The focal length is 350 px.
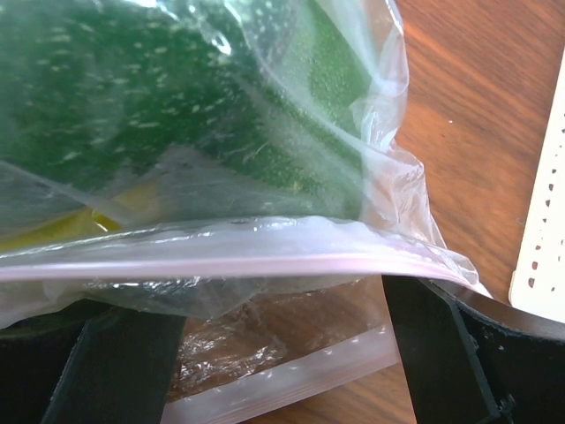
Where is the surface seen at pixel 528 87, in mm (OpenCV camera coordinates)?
(146, -79, 210)

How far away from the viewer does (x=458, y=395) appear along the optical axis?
0.083m

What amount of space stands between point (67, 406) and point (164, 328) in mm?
47

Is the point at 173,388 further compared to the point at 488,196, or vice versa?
the point at 488,196

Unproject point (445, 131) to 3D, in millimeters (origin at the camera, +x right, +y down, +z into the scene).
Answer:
(87, -48, 193)

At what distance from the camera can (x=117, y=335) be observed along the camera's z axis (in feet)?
0.279

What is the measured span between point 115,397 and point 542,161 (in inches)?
9.42

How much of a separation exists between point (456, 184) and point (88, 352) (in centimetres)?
18.5

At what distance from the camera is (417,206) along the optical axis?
18.1cm

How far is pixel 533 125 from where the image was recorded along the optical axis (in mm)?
208

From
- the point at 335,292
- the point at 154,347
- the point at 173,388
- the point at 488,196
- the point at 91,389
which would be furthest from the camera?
the point at 488,196

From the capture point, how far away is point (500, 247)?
19.3 cm

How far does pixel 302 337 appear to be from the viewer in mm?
162

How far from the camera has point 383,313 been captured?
17.3cm

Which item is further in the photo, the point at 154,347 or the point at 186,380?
the point at 186,380

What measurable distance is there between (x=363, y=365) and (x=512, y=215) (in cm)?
12.1

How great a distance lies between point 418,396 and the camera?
0.109 meters
